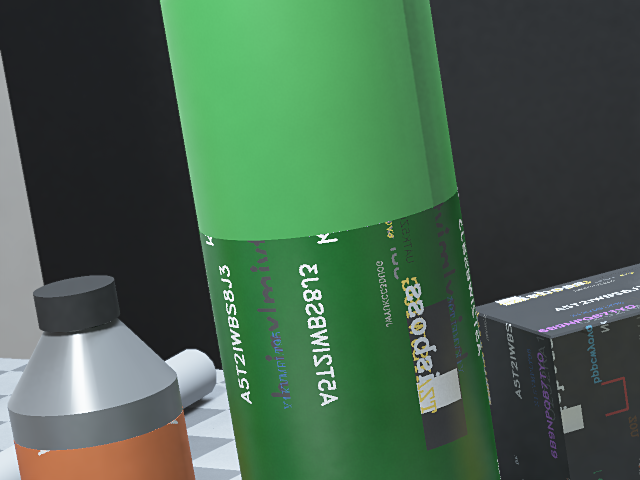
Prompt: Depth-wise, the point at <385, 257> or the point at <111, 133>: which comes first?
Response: That would be the point at <385, 257>.

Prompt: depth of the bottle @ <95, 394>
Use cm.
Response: It's roughly 87.2 cm from the lens.

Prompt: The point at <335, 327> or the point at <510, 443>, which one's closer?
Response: The point at <335, 327> is nearer.

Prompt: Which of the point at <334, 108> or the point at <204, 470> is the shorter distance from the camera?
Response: Pretty sure it's the point at <334, 108>.

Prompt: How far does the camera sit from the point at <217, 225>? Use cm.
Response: Somewhere near 80.0 cm.

